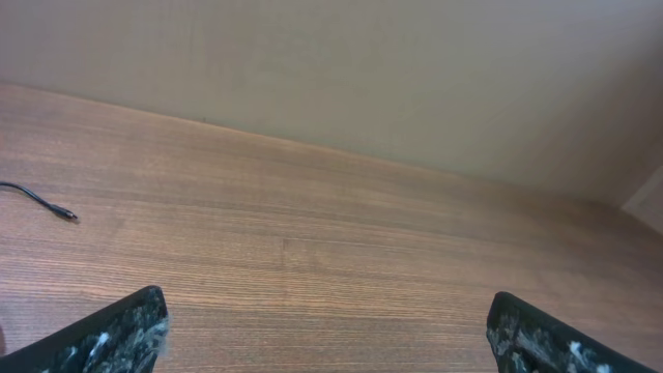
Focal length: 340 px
[request] Tell me how far into the scene pixel [614, 40] sits, measured from the camera. No need to be exact.
[reply] Roughly 64 cm.
[request] How far off is pixel [467, 312] from whoever took this picture? No need to be exact.
[reply] Roughly 37 cm.
[request] What's the depth to pixel [450, 256]? No need to be exact.
[reply] Roughly 46 cm.
